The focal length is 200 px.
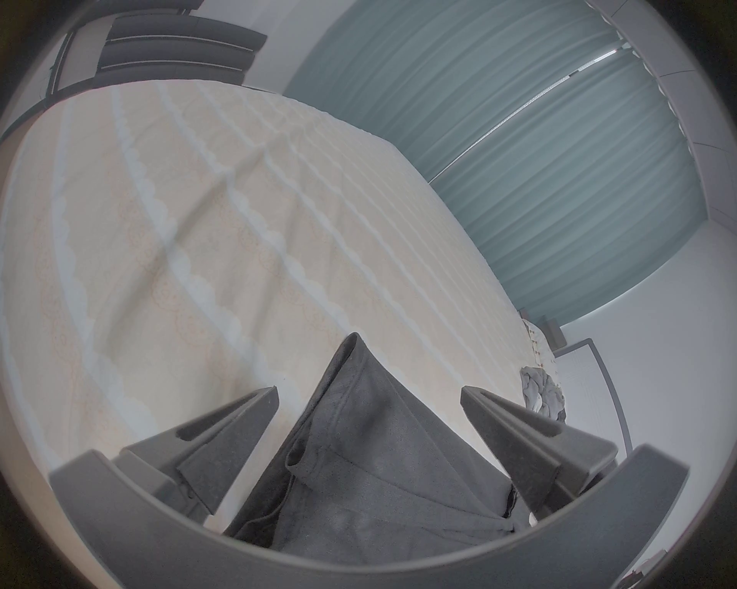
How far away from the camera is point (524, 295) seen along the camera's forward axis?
1428 millimetres

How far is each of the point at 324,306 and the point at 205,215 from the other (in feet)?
0.403

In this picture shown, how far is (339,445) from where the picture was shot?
0.107m

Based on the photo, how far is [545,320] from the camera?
1.456 m

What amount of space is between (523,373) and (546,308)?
53.92 inches

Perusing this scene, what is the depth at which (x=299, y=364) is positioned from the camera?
12.9 cm

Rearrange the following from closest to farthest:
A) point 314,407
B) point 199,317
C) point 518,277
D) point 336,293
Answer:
point 199,317, point 314,407, point 336,293, point 518,277

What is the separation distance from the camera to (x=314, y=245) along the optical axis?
190mm

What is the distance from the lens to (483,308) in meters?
0.524

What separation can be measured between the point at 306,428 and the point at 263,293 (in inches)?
3.77

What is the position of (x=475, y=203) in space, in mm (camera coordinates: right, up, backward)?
(791, 665, -1262)

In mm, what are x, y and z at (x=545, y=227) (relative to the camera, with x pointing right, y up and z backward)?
(1300, 494, -1105)

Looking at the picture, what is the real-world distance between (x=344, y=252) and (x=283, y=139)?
0.219m

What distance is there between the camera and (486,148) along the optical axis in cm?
103.2

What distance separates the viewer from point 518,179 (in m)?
1.043

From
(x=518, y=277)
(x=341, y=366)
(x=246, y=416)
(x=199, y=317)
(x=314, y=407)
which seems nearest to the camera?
(x=246, y=416)

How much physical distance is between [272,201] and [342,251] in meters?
0.090

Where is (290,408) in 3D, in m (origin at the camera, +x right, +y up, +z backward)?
(-0.048, -0.072, -0.111)

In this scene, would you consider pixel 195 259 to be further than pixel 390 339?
No

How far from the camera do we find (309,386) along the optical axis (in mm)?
126

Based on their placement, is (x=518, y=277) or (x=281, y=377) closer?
(x=281, y=377)

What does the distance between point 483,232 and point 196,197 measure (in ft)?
5.370

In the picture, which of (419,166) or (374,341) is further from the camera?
(419,166)
